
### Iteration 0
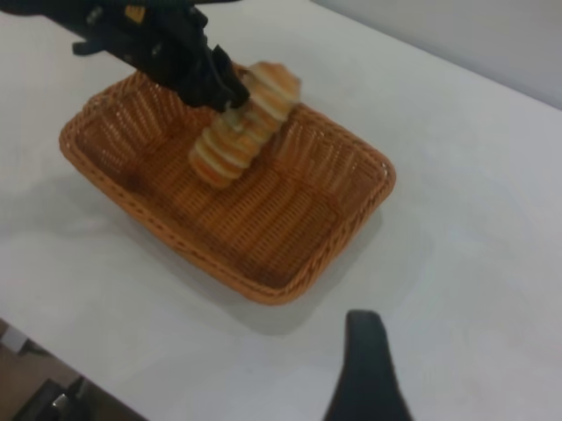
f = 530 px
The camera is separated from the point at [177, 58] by 0.446 meters.
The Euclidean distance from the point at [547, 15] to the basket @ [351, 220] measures 0.364 meters.
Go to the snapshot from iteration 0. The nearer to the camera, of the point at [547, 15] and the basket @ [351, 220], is the basket @ [351, 220].

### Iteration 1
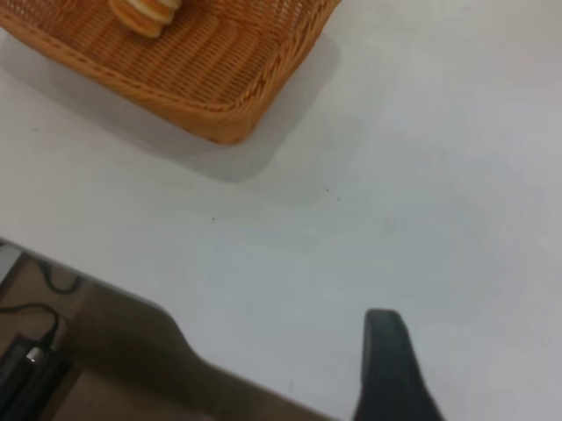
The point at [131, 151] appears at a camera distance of 0.491 meters.
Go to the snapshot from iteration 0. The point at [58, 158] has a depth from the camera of 0.630 meters.
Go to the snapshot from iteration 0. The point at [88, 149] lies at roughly 0.550 meters from the camera.
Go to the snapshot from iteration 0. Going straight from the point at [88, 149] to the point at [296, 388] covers 0.317 meters.
